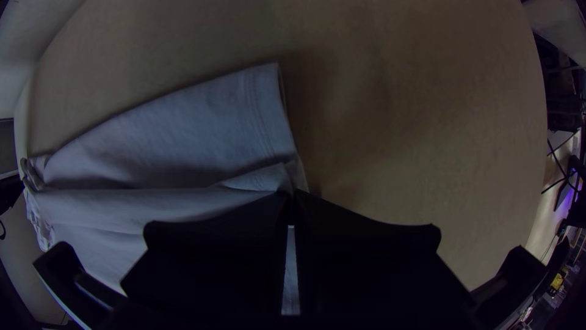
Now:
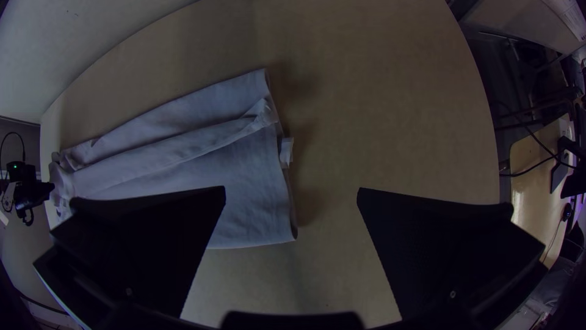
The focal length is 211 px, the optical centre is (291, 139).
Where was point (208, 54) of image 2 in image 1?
[167, 28]
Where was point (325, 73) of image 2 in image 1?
[396, 84]
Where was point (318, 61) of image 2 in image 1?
[385, 58]
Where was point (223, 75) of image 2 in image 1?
[192, 72]
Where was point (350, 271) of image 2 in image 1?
out of view
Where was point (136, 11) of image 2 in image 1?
out of view
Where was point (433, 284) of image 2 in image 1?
on the gripper
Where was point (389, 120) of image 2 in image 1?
[469, 175]
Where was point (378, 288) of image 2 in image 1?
out of view
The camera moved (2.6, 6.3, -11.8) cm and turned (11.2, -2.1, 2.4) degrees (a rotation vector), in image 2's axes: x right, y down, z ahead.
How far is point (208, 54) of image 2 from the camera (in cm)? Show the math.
In image 1: (167, 28)
Lens distortion: too large to triangulate
Estimated depth ≈ 24.6 cm
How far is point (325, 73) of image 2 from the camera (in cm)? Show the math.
In image 1: (396, 84)
Lens distortion: too large to triangulate
Estimated depth ≈ 23.0 cm
